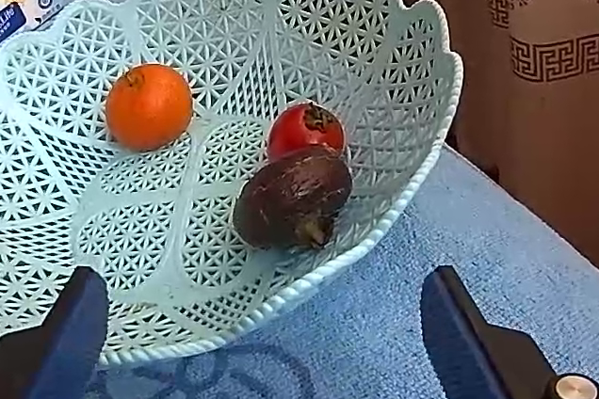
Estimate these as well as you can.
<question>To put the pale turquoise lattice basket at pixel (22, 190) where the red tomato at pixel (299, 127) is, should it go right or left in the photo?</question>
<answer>right</answer>
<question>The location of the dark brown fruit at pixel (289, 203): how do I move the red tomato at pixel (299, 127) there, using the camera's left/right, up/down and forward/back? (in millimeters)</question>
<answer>left by 5 / down by 23 / back by 34</answer>
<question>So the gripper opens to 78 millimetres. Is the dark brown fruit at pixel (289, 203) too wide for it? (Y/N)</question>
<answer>N</answer>
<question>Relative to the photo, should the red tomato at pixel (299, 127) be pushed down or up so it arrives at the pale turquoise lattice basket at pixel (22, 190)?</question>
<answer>down</answer>
